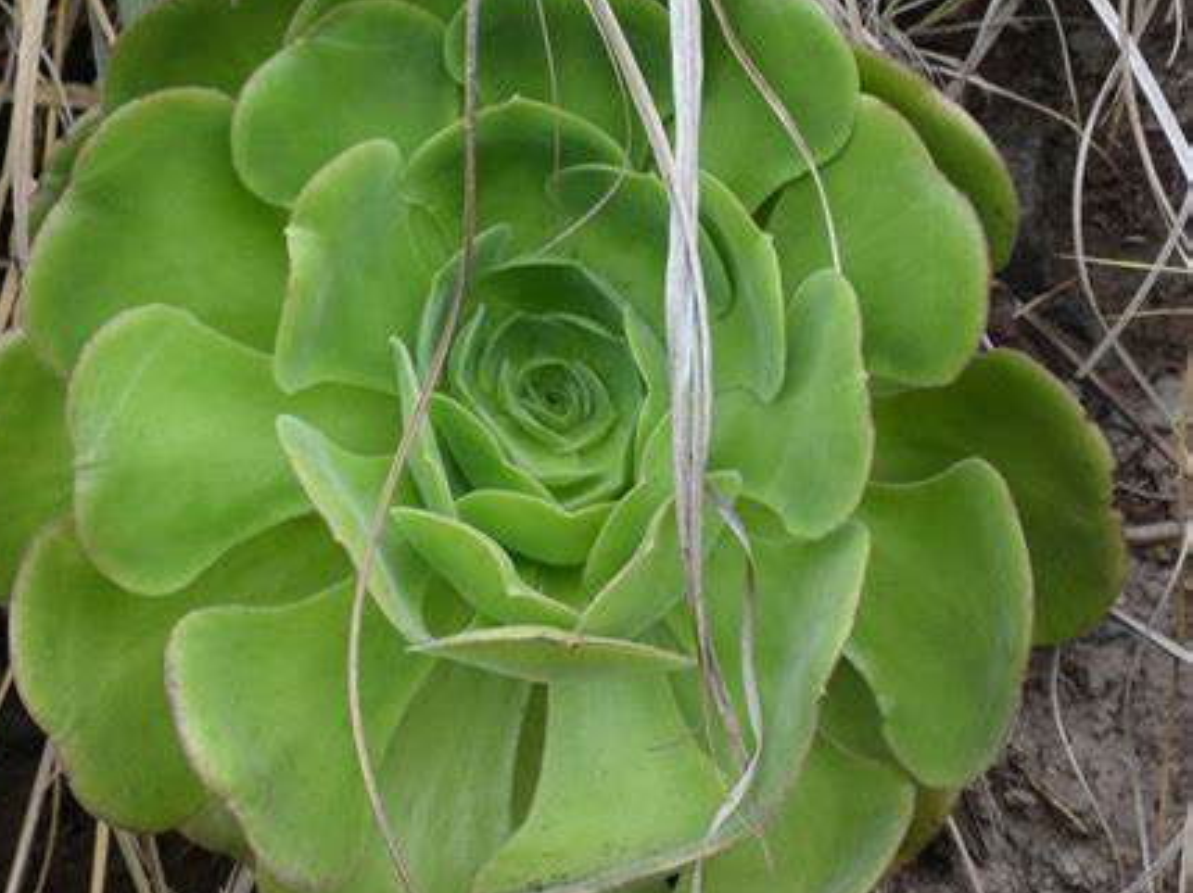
Determine the physical width of the green rosette near (x=521, y=457). Use cm. Just the number. 29.0
So how far away from us is the green rosette near (x=521, y=457) in this picture? Use cm. Just the number. 75.8
How much distance separates the camera from the green leaf near (x=443, y=869)? Use cm. Just the number. 75.4
